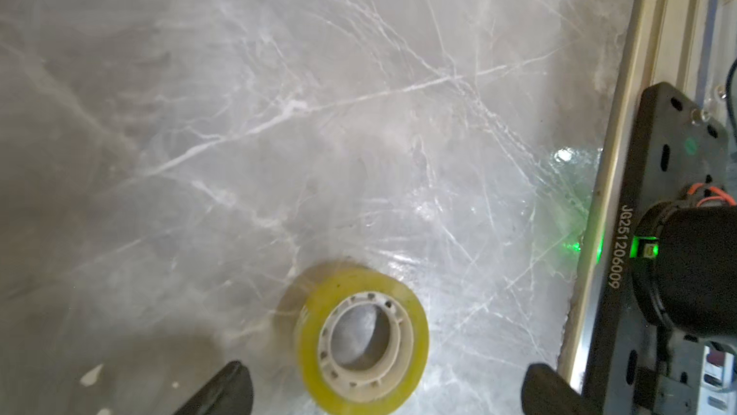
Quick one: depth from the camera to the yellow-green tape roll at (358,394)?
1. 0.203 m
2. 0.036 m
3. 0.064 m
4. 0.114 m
4
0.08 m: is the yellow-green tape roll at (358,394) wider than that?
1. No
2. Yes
1
